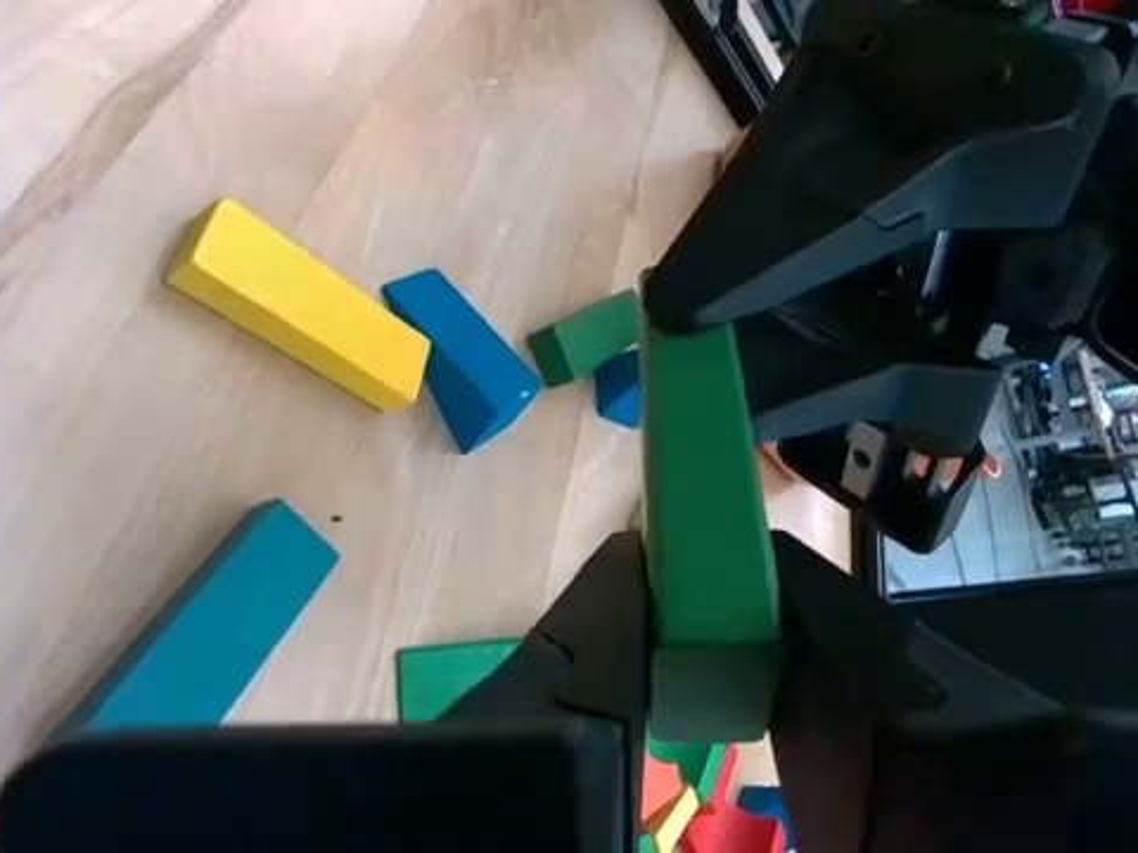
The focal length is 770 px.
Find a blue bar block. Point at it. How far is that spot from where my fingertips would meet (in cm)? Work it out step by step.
Where the fingertips would meet: pixel (691, 561), depth ≈ 10.9 cm
Blue bar block: pixel (181, 674), depth ≈ 17.0 cm
Ahead = object depth - fingertip depth = 17.0 - 10.9 = 6.1 cm
Right of the fingertips ≈ -10.8 cm
Down from the fingertips ≈ 3.6 cm
Distance = √(ahead² + right² + down²) = √(6.1² + (-10.8)² + 3.6²) = 12.9 cm
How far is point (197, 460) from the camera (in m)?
0.198
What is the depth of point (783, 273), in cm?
12.5
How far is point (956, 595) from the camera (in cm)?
161.4
